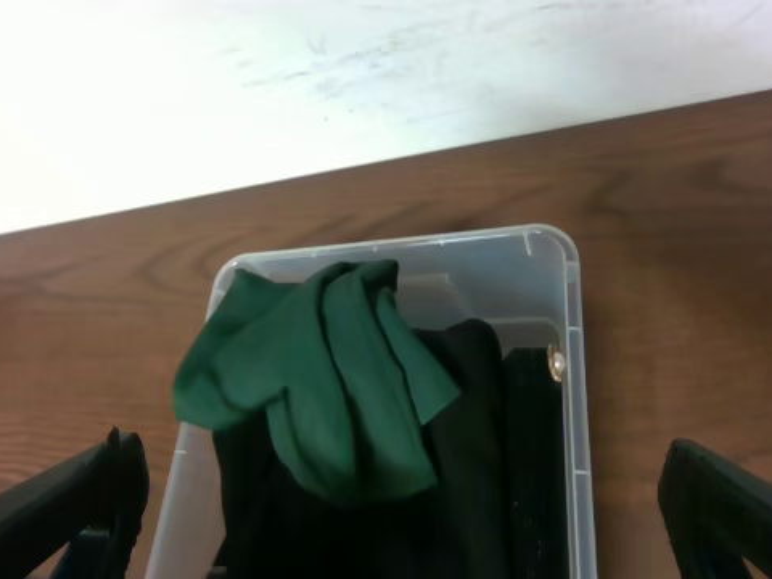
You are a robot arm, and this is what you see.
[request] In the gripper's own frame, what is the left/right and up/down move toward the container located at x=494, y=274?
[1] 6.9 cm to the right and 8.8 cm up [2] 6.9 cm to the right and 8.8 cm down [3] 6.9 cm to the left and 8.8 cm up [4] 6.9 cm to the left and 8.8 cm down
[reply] 2
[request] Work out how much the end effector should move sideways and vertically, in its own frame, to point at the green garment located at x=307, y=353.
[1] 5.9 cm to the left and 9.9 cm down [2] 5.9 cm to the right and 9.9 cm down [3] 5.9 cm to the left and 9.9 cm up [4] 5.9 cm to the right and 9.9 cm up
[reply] 1
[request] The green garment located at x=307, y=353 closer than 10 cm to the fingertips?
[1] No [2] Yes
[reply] 1
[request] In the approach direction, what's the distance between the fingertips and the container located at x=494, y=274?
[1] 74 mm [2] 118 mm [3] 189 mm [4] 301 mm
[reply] 4
